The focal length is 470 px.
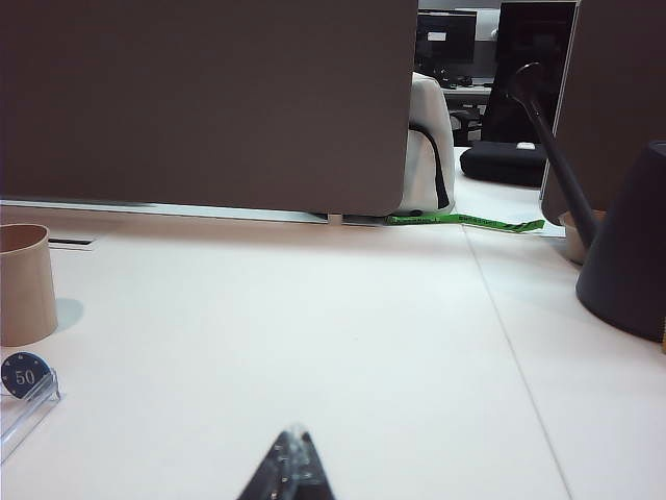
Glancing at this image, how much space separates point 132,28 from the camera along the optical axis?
25.59 inches

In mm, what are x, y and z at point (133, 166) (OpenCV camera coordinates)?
(-316, -127, 733)

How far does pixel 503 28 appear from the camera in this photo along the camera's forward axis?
302.8 centimetres

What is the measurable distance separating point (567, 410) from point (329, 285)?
27.3 centimetres

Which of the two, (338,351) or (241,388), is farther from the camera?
(338,351)

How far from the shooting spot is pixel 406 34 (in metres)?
0.621

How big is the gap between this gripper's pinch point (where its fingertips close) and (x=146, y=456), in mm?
266

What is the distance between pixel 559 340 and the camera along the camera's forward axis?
45.6cm

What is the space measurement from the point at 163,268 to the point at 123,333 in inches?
5.75

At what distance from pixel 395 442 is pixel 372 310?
0.181 m

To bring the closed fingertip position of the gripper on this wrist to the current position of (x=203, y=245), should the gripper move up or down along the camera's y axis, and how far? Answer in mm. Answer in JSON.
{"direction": "up", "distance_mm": 42}

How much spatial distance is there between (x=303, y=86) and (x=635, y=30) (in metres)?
0.429

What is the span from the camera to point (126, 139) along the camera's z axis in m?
0.715

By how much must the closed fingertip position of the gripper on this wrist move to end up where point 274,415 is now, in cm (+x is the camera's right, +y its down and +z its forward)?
(-3.9, 8.6, 25.5)

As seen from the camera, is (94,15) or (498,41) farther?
(498,41)

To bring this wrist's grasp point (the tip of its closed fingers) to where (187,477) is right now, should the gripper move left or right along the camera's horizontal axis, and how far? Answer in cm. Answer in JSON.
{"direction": "left", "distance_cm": 8.6}

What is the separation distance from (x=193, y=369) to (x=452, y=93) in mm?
3714

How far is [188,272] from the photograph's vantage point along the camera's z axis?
22.53 inches

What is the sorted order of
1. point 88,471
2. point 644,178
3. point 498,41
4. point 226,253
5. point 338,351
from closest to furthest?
1. point 88,471
2. point 338,351
3. point 644,178
4. point 226,253
5. point 498,41

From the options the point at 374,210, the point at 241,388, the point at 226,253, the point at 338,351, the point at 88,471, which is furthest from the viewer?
the point at 374,210

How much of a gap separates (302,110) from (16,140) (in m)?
0.452

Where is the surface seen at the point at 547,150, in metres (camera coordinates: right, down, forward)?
(0.269, -0.126, 0.612)

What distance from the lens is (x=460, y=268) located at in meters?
0.603

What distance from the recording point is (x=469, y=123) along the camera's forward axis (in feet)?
11.504

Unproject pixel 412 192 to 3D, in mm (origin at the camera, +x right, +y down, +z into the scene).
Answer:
(118, -90, 758)

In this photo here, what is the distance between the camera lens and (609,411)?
0.364 meters
